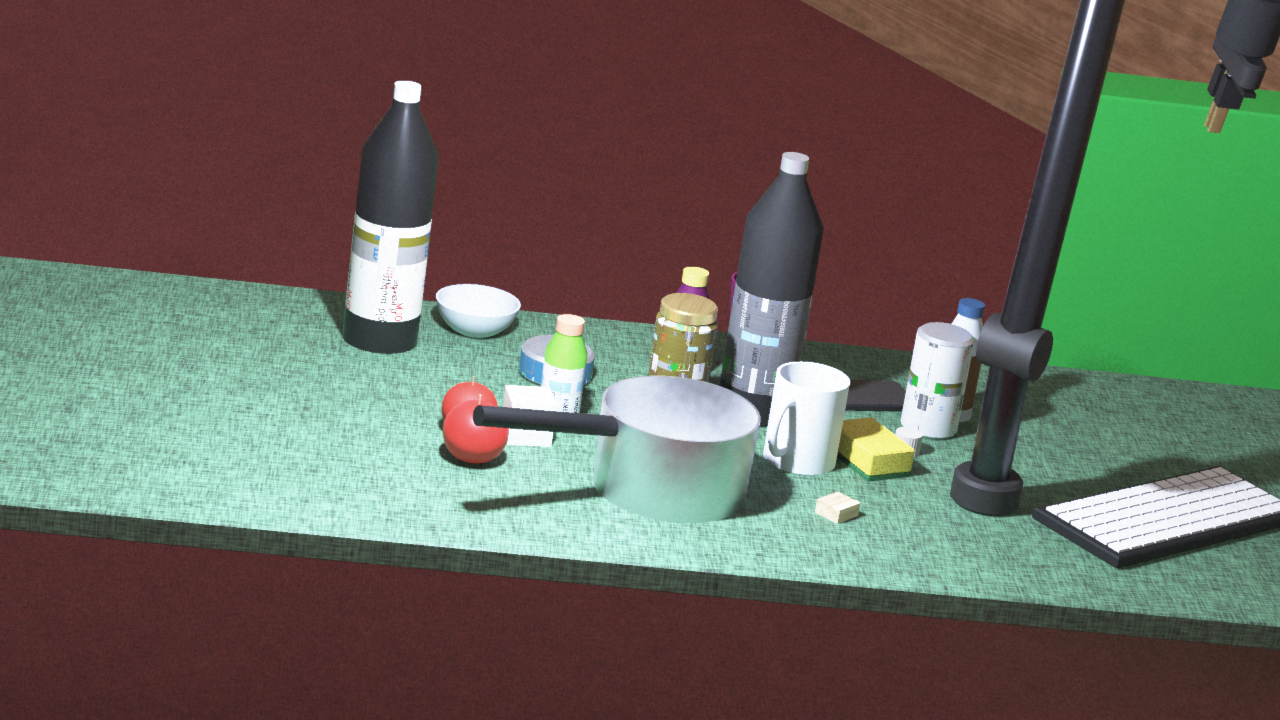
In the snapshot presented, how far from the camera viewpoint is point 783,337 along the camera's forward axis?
11.040 ft

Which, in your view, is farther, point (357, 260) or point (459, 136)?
point (459, 136)

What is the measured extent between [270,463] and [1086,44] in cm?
95.7

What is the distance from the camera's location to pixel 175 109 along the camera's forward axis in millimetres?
6108

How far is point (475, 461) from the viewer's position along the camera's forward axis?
3.191 metres

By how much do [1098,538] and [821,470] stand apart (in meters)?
0.314

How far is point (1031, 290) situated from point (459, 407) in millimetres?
621

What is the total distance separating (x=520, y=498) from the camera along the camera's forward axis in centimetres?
314.5

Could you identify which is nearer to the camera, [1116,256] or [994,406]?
[994,406]

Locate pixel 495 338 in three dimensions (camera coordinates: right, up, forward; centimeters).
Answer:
(-17.1, 2.5, 354.1)

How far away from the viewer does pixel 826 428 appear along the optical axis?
328.5 centimetres

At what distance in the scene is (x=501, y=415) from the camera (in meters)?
3.046

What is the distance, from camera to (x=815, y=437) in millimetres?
3284

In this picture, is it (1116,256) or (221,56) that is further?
(221,56)

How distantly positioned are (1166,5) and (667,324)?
132.10 inches

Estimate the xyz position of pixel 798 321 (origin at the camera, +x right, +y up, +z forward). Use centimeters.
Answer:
(17.8, 4.3, 336.7)

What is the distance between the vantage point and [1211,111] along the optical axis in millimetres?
3560
